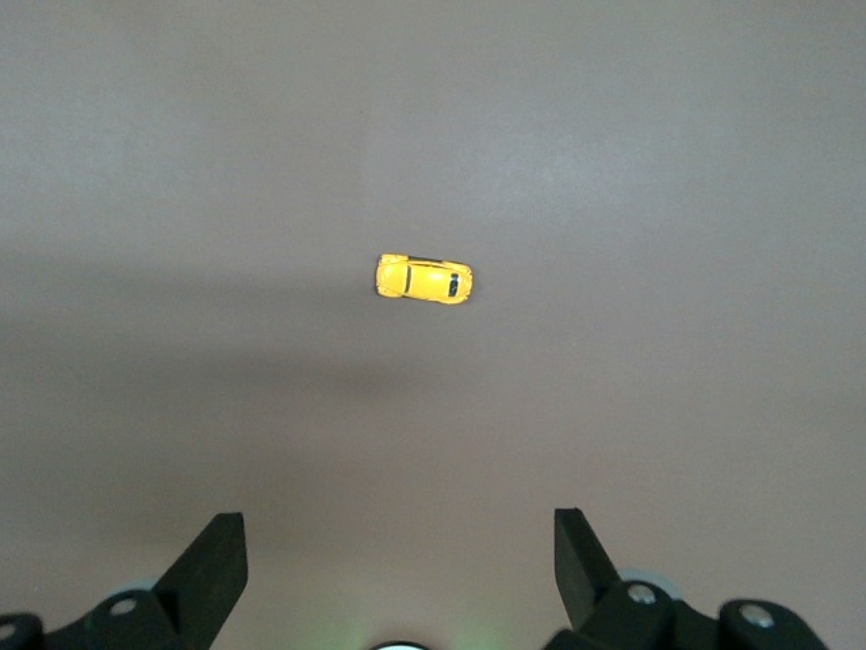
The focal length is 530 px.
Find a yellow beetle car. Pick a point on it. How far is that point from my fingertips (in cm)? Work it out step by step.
Where the fingertips would meet: at (401, 518), depth ≈ 16.4 cm
Yellow beetle car: at (403, 276), depth ≈ 56.0 cm
Ahead = object depth - fingertip depth = 56.0 - 16.4 = 39.6 cm
Right of the fingertips ≈ -2.4 cm
Down from the fingertips ≈ -11.3 cm
Distance = √(ahead² + right² + down²) = √(39.6² + (-2.4)² + (-11.3)²) = 41.3 cm
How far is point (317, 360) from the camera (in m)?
0.621
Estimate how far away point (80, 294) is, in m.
0.616
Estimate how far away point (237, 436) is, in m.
0.642
